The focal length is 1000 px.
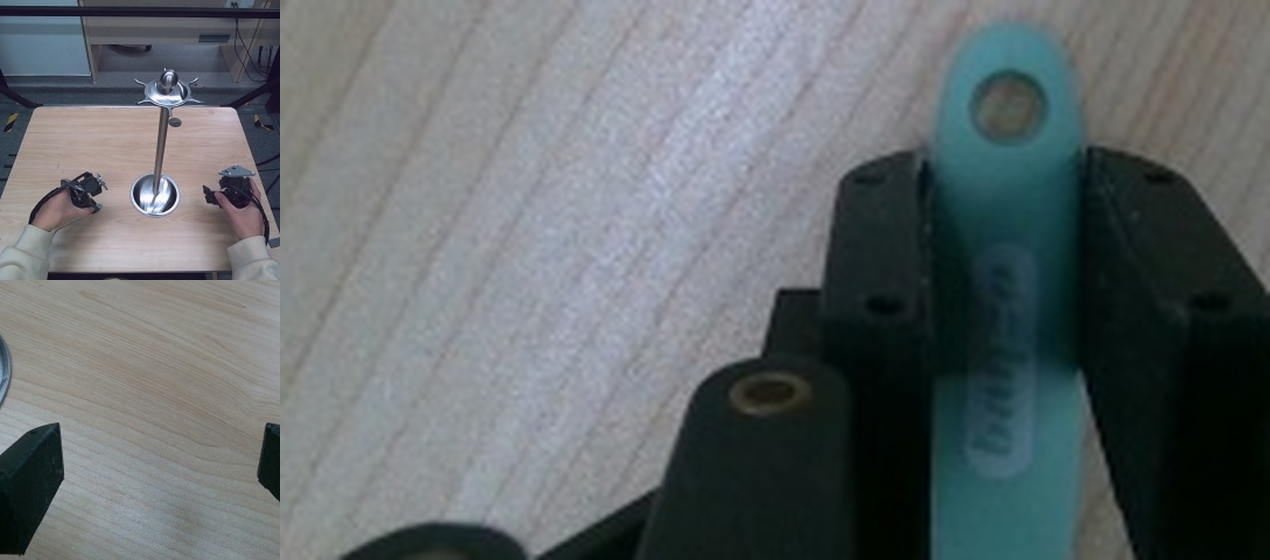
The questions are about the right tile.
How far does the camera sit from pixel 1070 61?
105mm

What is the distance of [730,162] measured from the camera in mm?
112

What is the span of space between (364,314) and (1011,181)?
76mm

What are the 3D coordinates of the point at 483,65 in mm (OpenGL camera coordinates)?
(-32, 24, -114)

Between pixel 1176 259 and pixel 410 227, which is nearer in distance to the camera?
pixel 1176 259

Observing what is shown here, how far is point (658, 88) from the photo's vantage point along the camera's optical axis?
0.11m

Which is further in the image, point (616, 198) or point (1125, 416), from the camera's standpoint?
point (616, 198)

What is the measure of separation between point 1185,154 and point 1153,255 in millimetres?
36

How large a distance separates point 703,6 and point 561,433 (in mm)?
52

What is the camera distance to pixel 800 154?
11.1cm

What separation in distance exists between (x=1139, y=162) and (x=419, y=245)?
0.263 ft

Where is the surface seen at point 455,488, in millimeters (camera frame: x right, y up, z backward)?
(-36, -24, -124)

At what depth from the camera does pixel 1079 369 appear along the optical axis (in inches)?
3.64

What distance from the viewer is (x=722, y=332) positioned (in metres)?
0.12

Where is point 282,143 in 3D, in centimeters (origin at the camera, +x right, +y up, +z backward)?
(-5.5, 1.6, -11.9)

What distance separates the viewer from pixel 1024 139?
9.0cm

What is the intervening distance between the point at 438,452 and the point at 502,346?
15 millimetres

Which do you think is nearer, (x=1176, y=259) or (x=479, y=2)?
(x=1176, y=259)

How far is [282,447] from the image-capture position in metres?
0.13

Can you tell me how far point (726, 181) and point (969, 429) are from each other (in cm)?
3.9

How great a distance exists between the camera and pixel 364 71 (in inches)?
4.57
